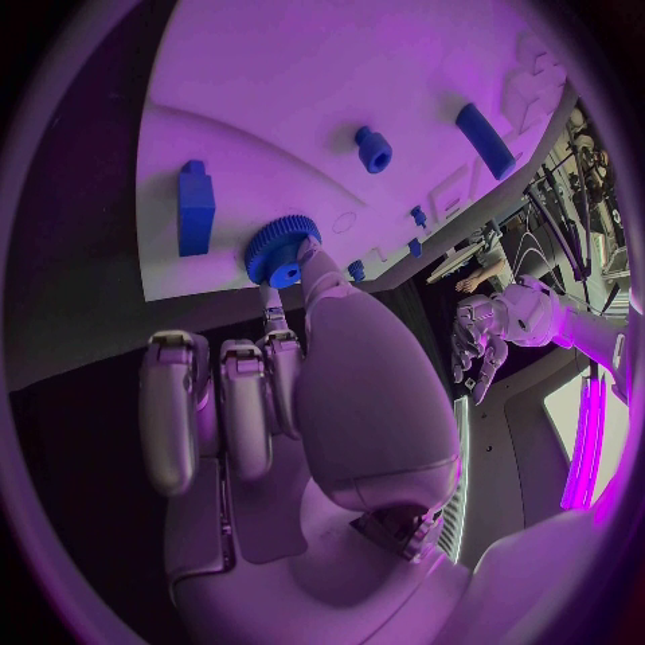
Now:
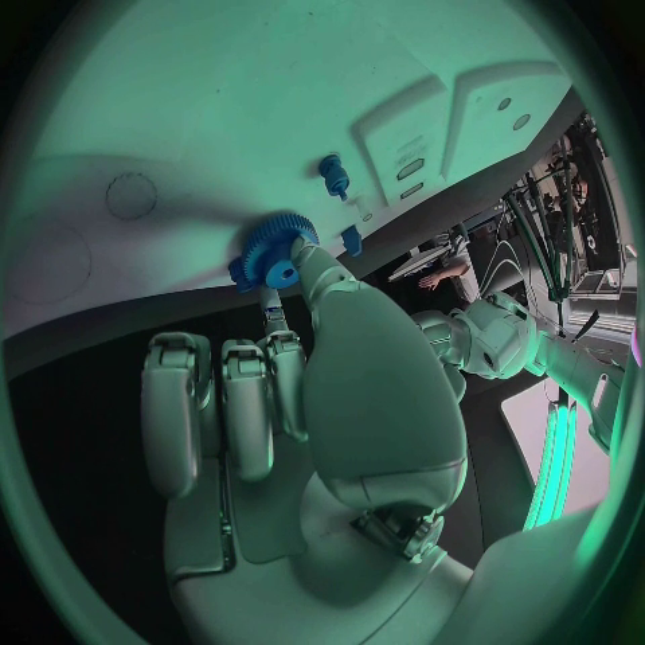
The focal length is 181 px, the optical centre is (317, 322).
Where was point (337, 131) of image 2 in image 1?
[423, 195]
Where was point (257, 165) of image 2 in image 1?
[390, 212]
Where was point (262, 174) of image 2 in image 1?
[390, 215]
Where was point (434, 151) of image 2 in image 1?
[465, 191]
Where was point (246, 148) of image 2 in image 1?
[391, 206]
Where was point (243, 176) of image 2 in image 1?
[383, 217]
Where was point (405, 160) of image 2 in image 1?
[450, 200]
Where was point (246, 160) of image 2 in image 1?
[388, 210]
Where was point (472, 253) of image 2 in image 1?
[505, 246]
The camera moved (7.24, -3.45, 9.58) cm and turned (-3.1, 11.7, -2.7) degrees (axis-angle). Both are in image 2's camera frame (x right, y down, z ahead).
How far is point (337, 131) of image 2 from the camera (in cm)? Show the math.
In image 1: (423, 195)
Lens distortion: too large to triangulate
Depth ≈ 6.9 cm
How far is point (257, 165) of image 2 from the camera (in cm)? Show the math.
In image 1: (390, 212)
Lens distortion: too large to triangulate
Depth ≈ 7.1 cm
